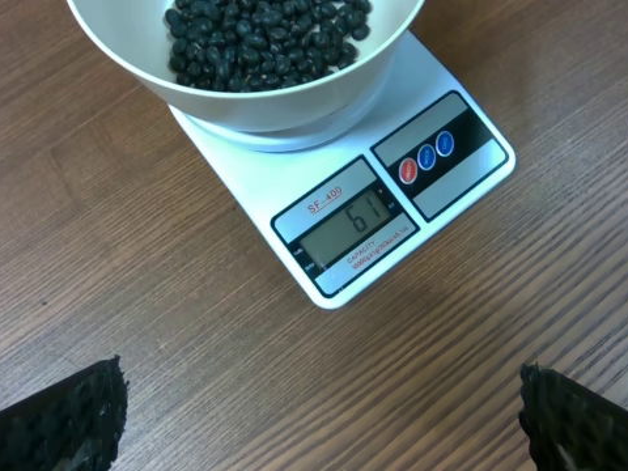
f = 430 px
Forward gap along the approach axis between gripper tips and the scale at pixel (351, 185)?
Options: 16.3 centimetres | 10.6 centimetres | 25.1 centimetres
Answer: 16.3 centimetres
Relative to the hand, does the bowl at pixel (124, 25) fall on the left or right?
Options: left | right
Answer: left
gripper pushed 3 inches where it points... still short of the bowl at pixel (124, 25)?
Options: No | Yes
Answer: Yes
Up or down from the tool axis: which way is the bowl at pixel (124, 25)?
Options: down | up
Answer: up
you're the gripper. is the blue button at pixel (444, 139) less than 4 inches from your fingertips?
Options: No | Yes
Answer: No
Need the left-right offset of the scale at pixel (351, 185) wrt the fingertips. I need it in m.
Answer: 0.010 metres right.
